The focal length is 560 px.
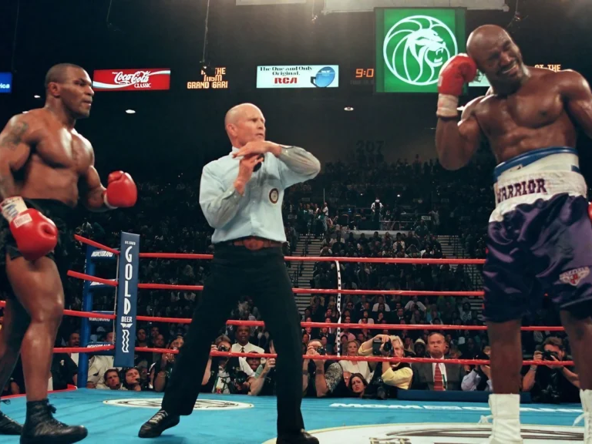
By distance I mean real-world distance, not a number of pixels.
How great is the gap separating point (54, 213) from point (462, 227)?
10.2 meters

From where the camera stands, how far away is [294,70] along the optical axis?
10.8 metres

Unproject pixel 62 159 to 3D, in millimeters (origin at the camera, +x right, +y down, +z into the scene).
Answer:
(-863, -229, 2060)

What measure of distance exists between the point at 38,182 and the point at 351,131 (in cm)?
1189

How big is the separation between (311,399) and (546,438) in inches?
69.2

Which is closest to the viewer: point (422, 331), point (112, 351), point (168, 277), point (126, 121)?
point (112, 351)

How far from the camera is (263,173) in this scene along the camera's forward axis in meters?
2.09

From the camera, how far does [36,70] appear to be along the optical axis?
37.6 feet

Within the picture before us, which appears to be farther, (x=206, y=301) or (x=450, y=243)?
(x=450, y=243)

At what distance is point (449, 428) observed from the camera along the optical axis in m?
2.36

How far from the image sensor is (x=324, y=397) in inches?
152

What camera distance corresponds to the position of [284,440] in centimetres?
186

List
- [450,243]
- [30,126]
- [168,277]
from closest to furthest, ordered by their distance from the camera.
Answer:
[30,126] → [168,277] → [450,243]

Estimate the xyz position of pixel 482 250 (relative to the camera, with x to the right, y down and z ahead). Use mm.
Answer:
(3232, 488, 9720)

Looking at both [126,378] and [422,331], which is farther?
[422,331]

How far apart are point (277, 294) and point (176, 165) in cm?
1215

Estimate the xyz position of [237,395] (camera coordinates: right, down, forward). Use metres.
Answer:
(-0.40, 1.18, 3.83)

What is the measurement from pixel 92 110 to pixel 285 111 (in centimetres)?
448

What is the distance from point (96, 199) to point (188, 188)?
10.7 m

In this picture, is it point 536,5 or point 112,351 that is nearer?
point 112,351

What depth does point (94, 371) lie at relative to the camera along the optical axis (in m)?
4.95

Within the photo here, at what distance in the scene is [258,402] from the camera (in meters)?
3.28

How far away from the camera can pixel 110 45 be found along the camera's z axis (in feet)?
37.1
